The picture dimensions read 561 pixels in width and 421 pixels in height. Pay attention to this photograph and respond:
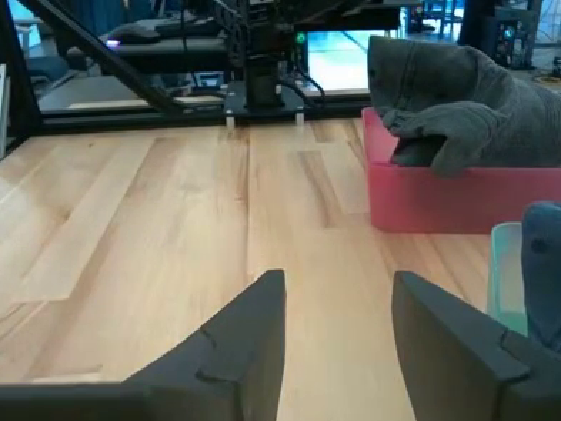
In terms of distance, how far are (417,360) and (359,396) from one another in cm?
19.4

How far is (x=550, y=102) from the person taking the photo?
1.338 ft

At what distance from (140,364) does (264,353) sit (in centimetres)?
25.1

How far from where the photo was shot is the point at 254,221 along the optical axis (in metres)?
0.450

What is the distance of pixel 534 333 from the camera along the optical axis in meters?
0.244

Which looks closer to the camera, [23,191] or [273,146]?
[23,191]

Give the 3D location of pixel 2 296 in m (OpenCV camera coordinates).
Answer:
(-0.216, 0.067, 0.367)

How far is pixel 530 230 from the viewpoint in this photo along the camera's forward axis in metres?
0.245

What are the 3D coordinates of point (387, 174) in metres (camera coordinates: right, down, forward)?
(0.091, -0.030, 0.390)

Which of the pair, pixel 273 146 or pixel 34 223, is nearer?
pixel 34 223

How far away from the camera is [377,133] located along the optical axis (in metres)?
0.548

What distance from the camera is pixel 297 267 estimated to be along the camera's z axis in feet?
1.251

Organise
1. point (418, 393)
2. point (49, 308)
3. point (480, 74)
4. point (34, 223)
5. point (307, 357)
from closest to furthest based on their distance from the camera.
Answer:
1. point (418, 393)
2. point (307, 357)
3. point (49, 308)
4. point (480, 74)
5. point (34, 223)

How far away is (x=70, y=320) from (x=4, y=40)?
19.82 inches

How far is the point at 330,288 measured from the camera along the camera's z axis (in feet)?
1.162

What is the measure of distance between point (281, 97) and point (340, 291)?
46.1 cm

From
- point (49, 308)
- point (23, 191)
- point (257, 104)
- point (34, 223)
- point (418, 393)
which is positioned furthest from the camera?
point (257, 104)

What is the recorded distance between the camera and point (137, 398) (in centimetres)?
3.5

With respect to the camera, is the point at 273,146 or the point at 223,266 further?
the point at 273,146

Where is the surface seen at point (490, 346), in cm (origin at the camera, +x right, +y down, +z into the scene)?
(3.2, 2.1, 6.8)

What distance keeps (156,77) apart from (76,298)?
792 millimetres

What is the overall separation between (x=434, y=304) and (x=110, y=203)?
0.468 metres

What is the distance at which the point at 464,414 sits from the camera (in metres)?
0.070
